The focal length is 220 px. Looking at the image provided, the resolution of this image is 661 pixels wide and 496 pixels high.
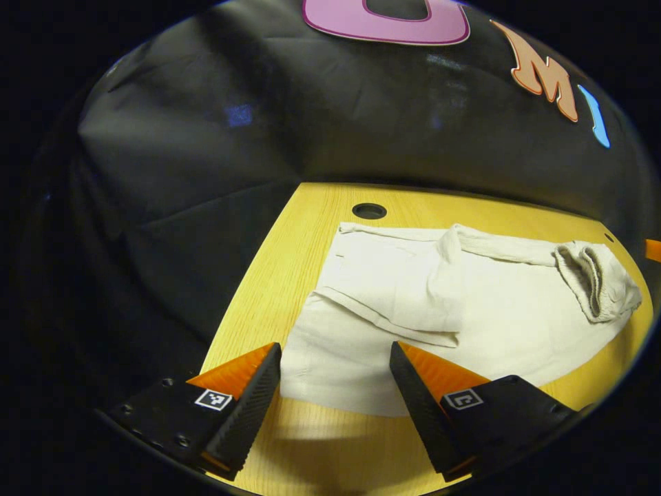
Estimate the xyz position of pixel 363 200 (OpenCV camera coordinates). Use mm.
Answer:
(58, -98, 385)

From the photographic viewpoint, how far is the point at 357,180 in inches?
16.31

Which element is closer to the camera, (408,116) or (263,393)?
(263,393)

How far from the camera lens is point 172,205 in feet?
1.068

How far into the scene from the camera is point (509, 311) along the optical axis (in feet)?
0.556

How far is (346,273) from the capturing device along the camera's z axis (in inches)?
9.23

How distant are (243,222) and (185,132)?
0.231m

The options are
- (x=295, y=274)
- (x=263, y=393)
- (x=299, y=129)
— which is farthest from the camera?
(x=299, y=129)

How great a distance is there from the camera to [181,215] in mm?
343

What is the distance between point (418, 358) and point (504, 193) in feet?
1.581

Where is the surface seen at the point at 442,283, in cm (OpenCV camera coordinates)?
(11.4, 4.1, 20.3)

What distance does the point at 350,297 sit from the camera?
0.658ft

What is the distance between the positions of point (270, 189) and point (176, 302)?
0.381 metres

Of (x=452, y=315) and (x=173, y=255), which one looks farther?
(x=173, y=255)

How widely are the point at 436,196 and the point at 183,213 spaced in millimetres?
495

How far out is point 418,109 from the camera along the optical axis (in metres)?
0.276

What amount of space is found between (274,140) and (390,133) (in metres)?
0.203

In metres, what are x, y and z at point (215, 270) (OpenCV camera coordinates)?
(-0.254, 0.055, 0.435)

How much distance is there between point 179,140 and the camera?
26.6 centimetres

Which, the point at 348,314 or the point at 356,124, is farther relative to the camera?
the point at 356,124

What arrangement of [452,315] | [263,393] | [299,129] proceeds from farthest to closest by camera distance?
[299,129]
[452,315]
[263,393]

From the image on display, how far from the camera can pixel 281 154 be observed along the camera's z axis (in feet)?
1.182

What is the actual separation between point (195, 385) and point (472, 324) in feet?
0.728
